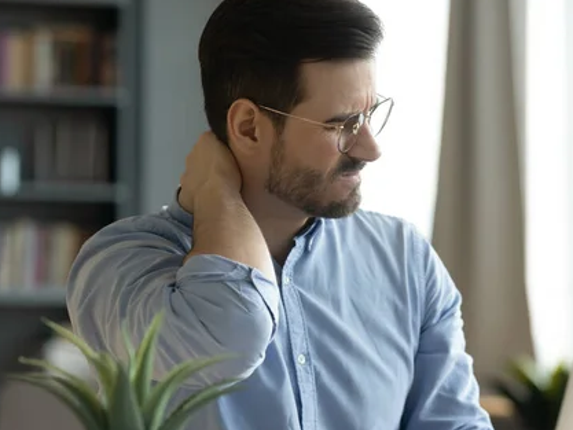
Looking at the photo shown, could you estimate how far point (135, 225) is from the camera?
69.4 inches

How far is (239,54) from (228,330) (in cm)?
50

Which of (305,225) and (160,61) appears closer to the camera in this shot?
(305,225)

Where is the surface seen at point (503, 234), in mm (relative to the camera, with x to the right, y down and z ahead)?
(714, 63, 4319)

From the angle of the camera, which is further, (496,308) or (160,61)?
(160,61)

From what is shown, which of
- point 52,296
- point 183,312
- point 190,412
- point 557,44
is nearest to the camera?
point 190,412

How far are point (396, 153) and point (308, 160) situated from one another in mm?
2892

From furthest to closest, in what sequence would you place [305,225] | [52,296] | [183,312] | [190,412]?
[52,296] > [305,225] > [183,312] > [190,412]

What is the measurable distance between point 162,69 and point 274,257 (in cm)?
391

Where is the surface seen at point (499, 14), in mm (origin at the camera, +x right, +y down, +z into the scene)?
(700, -660, 4329)

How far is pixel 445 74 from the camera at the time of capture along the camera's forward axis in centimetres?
444

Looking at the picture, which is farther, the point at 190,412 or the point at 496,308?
the point at 496,308

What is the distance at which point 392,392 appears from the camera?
1.76 meters

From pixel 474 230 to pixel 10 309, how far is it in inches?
93.8

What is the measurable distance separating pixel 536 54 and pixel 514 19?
0.13m

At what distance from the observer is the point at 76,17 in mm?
5922

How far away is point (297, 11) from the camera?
1742mm

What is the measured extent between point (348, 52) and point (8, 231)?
409cm

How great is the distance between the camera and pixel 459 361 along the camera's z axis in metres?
1.80

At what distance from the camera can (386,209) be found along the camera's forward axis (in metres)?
4.67

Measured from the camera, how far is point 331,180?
176 cm

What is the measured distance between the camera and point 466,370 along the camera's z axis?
5.90 ft

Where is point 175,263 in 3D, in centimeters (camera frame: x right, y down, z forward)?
(-14, 6, 168)
